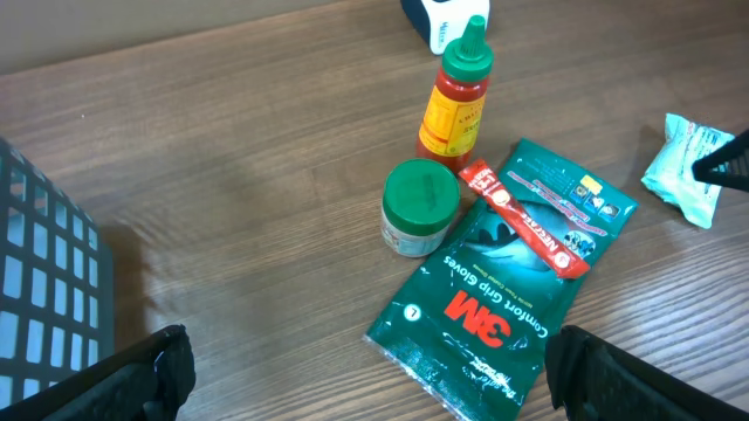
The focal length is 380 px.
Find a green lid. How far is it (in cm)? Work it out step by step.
Pixel: (423, 191)
Opposite edges: (421, 159), (421, 235)
Size in pixels = 235 - 159 = 76 px
Physical size ≈ 6.8 cm
Distance from the camera = focal length × physical size / size in pixels = 380 × 6.8 / 76 = 34.0 cm
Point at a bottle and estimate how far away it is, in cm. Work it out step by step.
Pixel: (448, 130)
Opposite edges: (435, 84), (484, 99)
Size in pixels = √((484 - 435)² + (99 - 84)²) = 51 px
Physical size ≈ 4.5 cm
Distance from the camera = focal length × physical size / size in pixels = 380 × 4.5 / 51 = 33.5 cm
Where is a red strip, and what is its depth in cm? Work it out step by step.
Pixel: (563, 261)
Opposite edges: (468, 167), (579, 277)
Size in pixels = √((579 - 468)² + (277 - 167)²) = 156 px
Physical size ≈ 15.3 cm
Distance from the camera = focal length × physical size / size in pixels = 380 × 15.3 / 156 = 37.3 cm
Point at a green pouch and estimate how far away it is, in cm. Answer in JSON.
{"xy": [464, 326], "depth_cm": 34.2}
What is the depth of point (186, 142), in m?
0.45
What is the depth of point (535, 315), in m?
0.35
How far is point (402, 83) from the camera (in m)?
0.50
